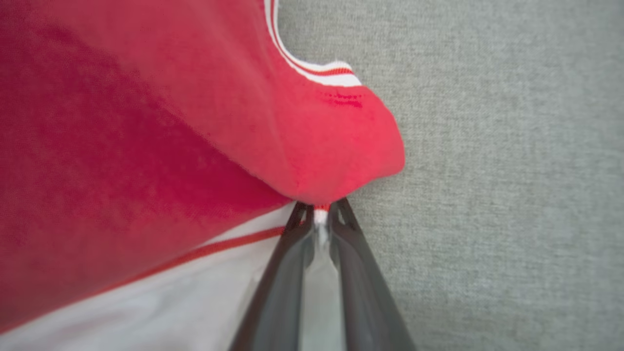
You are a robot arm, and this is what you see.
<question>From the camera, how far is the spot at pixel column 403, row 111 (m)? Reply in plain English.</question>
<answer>About 0.104 m from the camera.</answer>
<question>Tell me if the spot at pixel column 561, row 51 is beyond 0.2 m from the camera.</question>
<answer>nope</answer>
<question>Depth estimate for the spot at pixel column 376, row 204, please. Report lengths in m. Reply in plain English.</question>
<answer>That's 0.098 m.</answer>
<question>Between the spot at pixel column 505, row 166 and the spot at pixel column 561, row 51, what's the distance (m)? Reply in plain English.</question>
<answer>approx 0.065 m</answer>
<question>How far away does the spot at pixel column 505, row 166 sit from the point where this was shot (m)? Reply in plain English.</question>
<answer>I'd estimate 0.096 m.</answer>
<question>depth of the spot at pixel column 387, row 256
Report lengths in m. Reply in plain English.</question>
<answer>Approximately 0.094 m.</answer>
